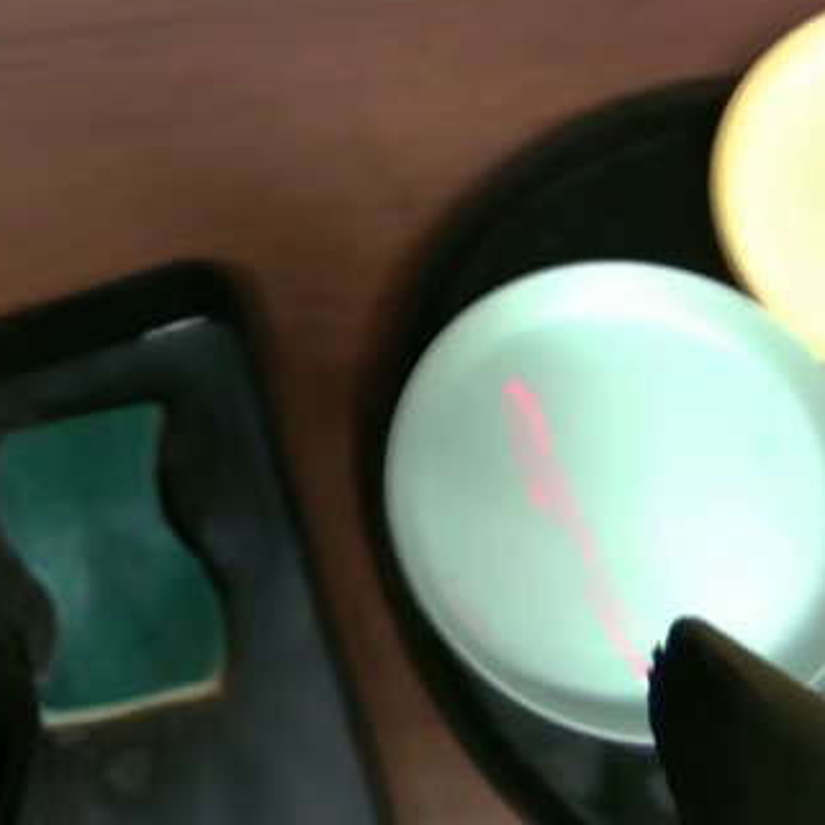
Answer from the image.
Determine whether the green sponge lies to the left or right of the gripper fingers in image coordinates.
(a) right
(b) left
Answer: b
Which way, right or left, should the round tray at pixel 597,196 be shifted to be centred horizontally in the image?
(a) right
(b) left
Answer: b
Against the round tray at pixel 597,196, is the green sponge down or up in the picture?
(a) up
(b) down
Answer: b
